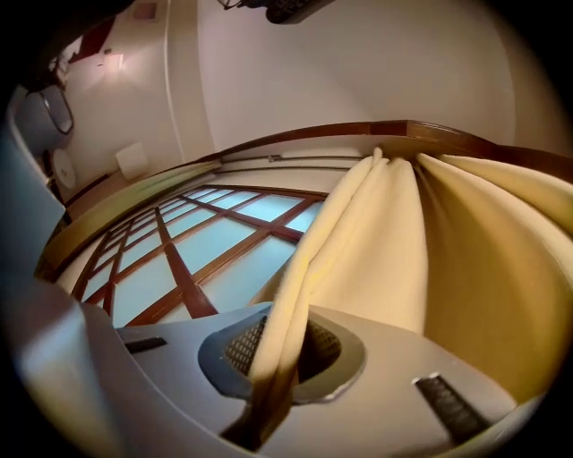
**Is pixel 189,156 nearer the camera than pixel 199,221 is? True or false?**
False

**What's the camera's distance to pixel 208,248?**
Around 36.1 cm

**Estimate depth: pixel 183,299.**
Around 21.7 cm

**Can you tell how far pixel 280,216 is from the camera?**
Around 45.7 cm

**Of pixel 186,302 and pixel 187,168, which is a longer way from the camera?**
Pixel 187,168

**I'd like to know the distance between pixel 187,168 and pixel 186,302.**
Around 165.1 cm

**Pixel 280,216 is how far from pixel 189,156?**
Around 245.8 cm

